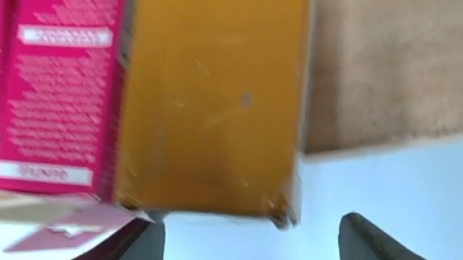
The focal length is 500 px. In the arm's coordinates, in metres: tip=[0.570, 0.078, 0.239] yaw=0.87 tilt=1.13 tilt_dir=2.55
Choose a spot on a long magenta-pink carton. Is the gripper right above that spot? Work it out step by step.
Long magenta-pink carton: at (68, 47)
Going straight down, the gripper lands at: (250, 222)
Error right in the image ≈ -0.041 m
Error up in the image ≈ 0.044 m
Image right, in the arm's axes = (cos(yaw), sin(yaw)) = (cos(0.87), sin(0.87)) = (0.645, 0.764)
Image up, in the arm's axes = (-sin(yaw), cos(yaw)) = (-0.764, 0.645)
Move = error right · image right + error up · image up = -0.041 · (0.645, 0.764) + 0.044 · (-0.764, 0.645) = (-0.060, -0.003) m
Target = tip + move = (0.570, 0.078) + (-0.060, -0.003) = (0.510, 0.075) m
Distance to move = √((-0.060)² + (-0.003)²) = 0.060 m
Lined up (within 0.02 m)? 0.060 ≥ 0.02, so no
